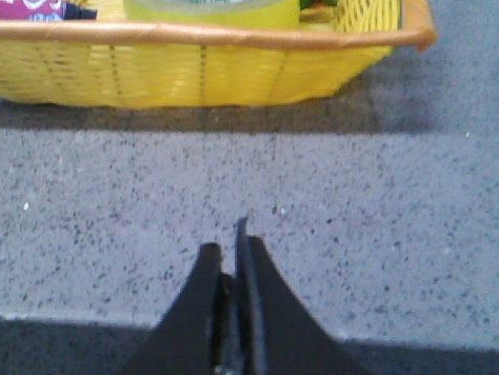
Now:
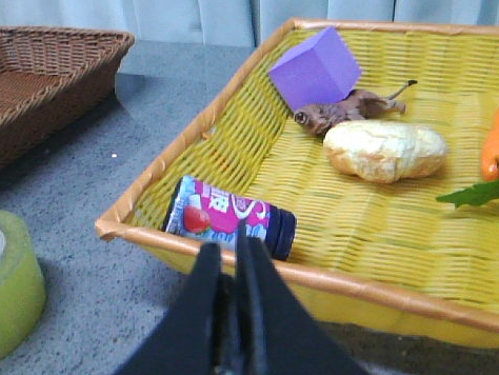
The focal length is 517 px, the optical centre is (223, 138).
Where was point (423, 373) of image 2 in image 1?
[234, 128]
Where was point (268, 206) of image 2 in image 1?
[65, 2]
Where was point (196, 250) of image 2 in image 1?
out of view
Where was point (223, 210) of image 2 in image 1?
[9, 0]
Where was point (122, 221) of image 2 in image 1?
out of view
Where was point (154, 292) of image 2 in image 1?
out of view
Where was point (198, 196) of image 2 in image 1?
out of view
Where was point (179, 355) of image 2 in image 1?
on the gripper
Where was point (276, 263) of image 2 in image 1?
[63, 22]
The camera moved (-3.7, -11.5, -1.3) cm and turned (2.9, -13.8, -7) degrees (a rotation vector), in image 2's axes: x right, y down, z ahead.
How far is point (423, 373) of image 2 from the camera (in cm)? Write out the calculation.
Same point in image 1: (234, 128)
Lens distortion: small
Corrected for the turn = (234, 128) rotated by (-2.9, 13.8, 7) degrees = (361, 164)
Parallax in y = 164 − 373 = -209 px
Pixels from centre = 164 − 138 = 26 px
Depth = (focal length × move down − pixels from centre × move ahead) ÷ parallax = (517 × (-11.5) − 26 × (-1.3)) ÷ (-209) = (-5945.5 − (-33.8)) ÷ (-209) = -5911.7 ÷ (-209) = 28.3 cm
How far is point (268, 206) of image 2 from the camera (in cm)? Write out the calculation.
Same point in image 1: (65, 2)
Lens distortion: small
Corrected for the turn = (65, 2) rotated by (-2.9, 13.8, 7) degrees = (210, 24)
Parallax in y = 24 − 206 = -182 px
Pixels from centre = 24 − 138 = -114 px
Depth = (focal length × move down − pixels from centre × move ahead) ÷ parallax = (517 × (-11.5) − (-114) × (-1.3)) ÷ (-182) = (-5945.5 − 148.2) ÷ (-182) = -6093.7 ÷ (-182) = 33.5 cm
